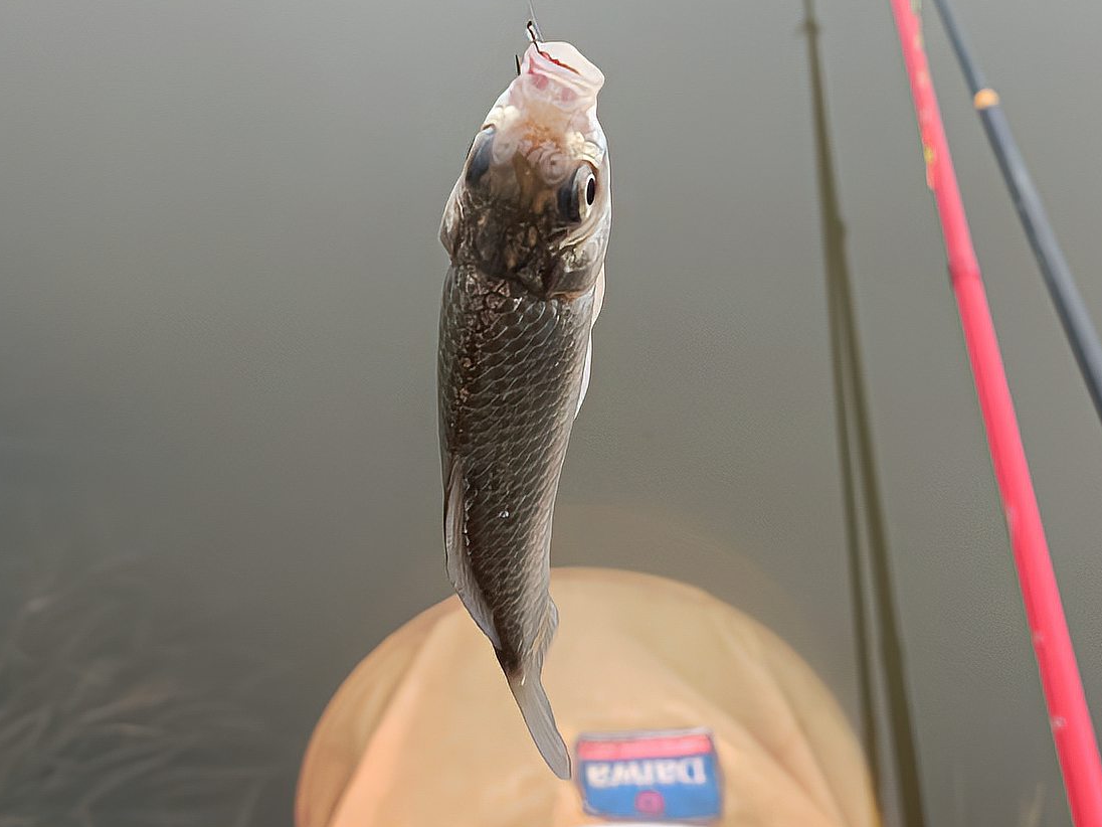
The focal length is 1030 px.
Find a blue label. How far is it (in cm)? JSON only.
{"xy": [649, 774], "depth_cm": 35.5}
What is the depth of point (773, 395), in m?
0.491
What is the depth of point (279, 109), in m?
0.515
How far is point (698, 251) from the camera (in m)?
0.505
